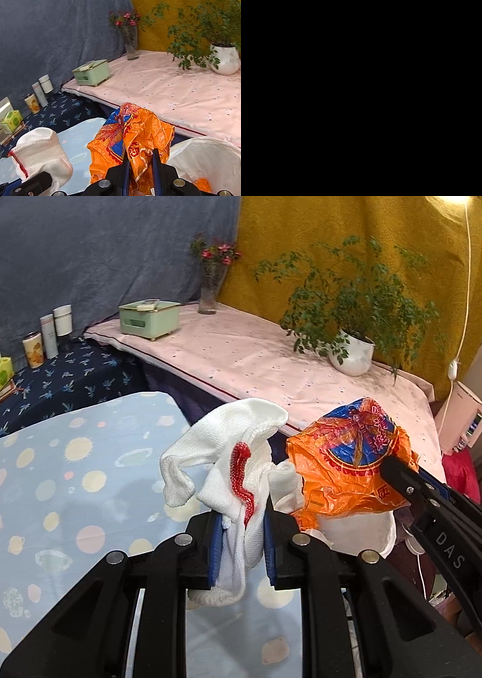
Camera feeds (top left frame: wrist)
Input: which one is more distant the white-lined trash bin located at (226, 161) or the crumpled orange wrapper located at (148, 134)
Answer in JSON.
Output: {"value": "white-lined trash bin"}
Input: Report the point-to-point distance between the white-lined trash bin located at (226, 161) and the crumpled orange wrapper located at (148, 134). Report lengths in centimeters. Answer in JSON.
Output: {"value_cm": 32.0}
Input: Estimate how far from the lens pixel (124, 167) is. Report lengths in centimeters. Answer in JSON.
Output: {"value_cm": 9.2}
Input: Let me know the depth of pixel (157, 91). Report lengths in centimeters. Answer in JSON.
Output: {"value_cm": 59.5}
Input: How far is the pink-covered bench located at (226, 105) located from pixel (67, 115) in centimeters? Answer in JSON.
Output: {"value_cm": 80.7}
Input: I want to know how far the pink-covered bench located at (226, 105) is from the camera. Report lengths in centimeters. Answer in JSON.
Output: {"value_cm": 39.2}
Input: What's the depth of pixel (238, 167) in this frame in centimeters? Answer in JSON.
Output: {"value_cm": 24.3}
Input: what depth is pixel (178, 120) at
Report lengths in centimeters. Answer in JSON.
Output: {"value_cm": 39.9}
